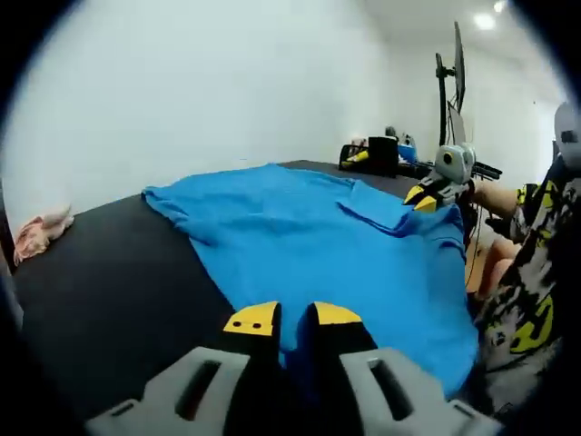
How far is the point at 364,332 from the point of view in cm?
7.3

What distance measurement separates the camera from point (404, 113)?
1849mm

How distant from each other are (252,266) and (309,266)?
0.046m

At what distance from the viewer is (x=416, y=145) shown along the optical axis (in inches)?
75.60

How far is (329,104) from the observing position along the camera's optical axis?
3.230 ft

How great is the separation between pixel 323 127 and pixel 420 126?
170.9cm

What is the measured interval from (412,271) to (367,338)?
0.100m

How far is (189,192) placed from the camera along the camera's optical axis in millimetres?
362

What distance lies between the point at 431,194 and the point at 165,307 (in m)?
0.423

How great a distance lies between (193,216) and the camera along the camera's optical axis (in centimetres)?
24.6

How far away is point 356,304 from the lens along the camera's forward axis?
0.379ft

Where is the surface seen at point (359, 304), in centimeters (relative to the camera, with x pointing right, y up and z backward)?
(4.3, -5.8, -11.5)

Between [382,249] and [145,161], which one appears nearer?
[382,249]

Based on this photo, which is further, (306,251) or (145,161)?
(145,161)

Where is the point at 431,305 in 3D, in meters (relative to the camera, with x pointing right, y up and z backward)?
(0.104, -0.066, -0.107)

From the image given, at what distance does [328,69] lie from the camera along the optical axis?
889mm

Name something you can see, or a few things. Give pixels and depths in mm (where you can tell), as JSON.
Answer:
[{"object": "dark desk", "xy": [109, 291]}, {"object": "cloth", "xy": [345, 245], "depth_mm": 174}]

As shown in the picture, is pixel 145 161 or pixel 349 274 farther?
pixel 145 161
